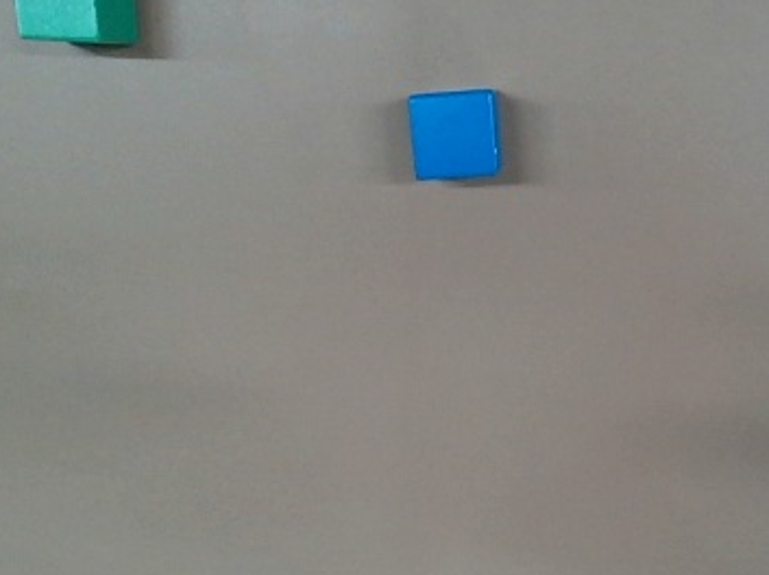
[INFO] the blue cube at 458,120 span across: 2.0 inches
